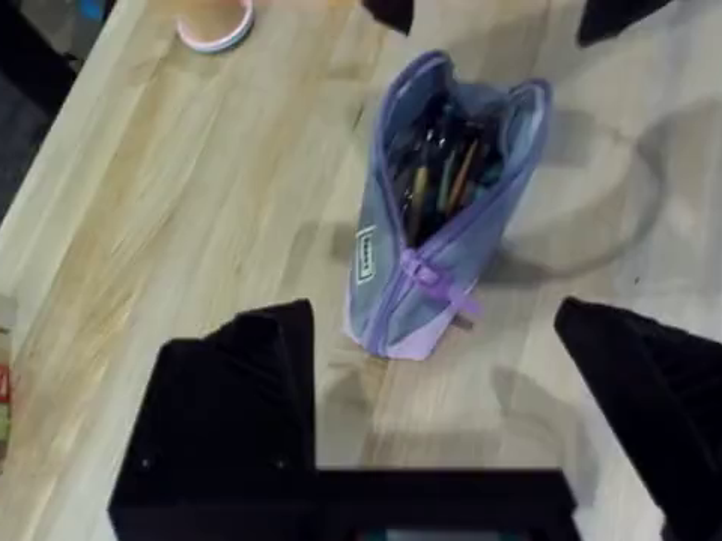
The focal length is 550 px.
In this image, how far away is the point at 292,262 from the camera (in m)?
0.460

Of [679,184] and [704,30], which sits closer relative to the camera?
[679,184]

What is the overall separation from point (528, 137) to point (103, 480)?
40.9 cm

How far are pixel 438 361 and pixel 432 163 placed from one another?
152mm

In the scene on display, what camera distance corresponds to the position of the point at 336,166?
19.10 inches

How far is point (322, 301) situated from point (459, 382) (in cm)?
12.3

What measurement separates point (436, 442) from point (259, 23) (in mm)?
434

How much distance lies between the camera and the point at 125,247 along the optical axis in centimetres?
48.8

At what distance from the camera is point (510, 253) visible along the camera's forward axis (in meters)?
0.439

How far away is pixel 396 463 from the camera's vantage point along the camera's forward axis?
39.9 centimetres

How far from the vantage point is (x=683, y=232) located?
42.8cm

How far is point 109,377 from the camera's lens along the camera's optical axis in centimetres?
44.8

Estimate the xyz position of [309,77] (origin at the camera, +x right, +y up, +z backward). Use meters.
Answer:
(-0.050, 0.184, -0.520)

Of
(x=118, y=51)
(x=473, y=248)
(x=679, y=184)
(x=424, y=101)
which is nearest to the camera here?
(x=473, y=248)

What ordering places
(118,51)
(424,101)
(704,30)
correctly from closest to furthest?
(424,101) → (704,30) → (118,51)

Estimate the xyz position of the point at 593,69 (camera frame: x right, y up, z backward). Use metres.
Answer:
(0.194, 0.169, -0.481)

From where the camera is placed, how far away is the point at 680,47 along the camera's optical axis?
0.477 meters

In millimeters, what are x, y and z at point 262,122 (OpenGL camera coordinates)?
(-93, 140, -511)

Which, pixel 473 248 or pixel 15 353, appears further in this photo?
pixel 15 353

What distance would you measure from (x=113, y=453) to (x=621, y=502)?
374 mm

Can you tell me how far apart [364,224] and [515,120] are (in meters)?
0.130

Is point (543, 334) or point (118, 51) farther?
point (118, 51)

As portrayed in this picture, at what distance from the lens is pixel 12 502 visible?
423 millimetres
